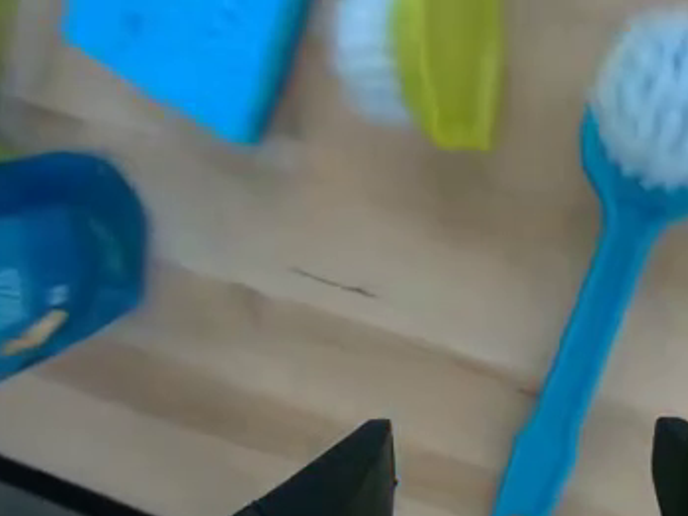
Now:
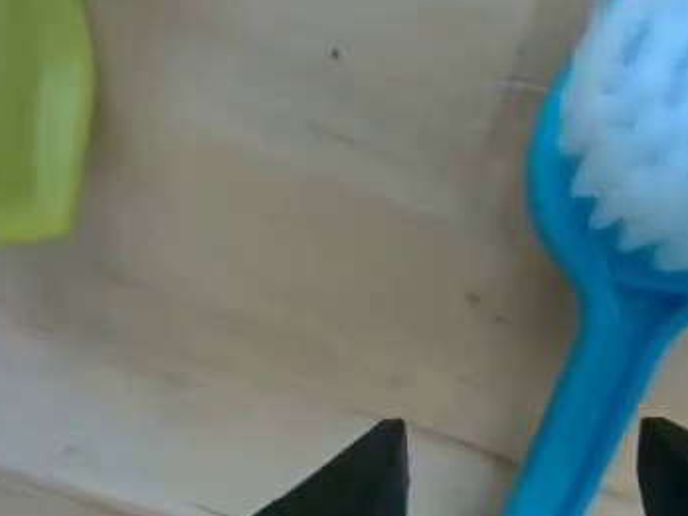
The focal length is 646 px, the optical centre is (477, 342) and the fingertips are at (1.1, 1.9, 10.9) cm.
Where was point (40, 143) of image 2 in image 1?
[481, 93]
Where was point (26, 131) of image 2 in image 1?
[477, 85]
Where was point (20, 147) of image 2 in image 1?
[474, 94]
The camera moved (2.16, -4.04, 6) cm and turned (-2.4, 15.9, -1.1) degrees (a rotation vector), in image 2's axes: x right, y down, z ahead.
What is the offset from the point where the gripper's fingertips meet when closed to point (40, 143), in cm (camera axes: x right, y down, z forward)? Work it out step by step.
Match in image 1: (481, 93)
Lens distortion: small
Corrected for the turn = (481, 93) rotated by (2.4, -15.9, 1.1) degrees = (301, 50)
Disparity in x = 301 - 40 = 261 px
Pixels from centre = 301 - 477 = -176 px
Depth = (focal length × move right - pixels from centre × move ahead) / disparity = (646 × 2.16 - (-176) × 6) / 261 = (1395.36 - (-1056)) / 261 = 2451.36 / 261 = 9.4 cm
Right of the camera = (x - centre x) × depth / focal length = (40 - 477) × 9.4 / 646 = -6.4 cm
Down from the camera = (y - centre y) × depth / focal length = (143 - 342) × 9.4 / 646 = -2.9 cm
From the fingertips = (right, down, depth) - fingertips = (-6.4, -2.9, 9.4) - (1.1, 1.9, 10.9) = (-7.5, -4.8, -1.5) cm
Between the fingers? no
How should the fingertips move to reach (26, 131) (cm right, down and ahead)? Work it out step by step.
Match in image 1: (477, 85)
Lens distortion: small
Corrected for the turn = (477, 85) rotated by (2.4, -15.9, 1.1) degrees = (297, 40)
Disparity in x = 297 - 26 = 271 px
Pixels from centre = 297 - 477 = -180 px
Depth = (focal length × move right - pixels from centre × move ahead) / disparity = (646 × 2.16 - (-180) × 6) / 271 = (1395.36 - (-1080)) / 271 = 2475.36 / 271 = 9.1 cm
Right of the camera = (x - centre x) × depth / focal length = (26 - 477) × 9.1 / 646 = -6.4 cm
Down from the camera = (y - centre y) × depth / focal length = (131 - 342) × 9.1 / 646 = -3.0 cm
From the fingertips = (right, down, depth) - fingertips = (-6.4, -3.0, 9.1) - (1.1, 1.9, 10.9) = (-7.5, -4.9, -1.8) cm
Between the fingers? no
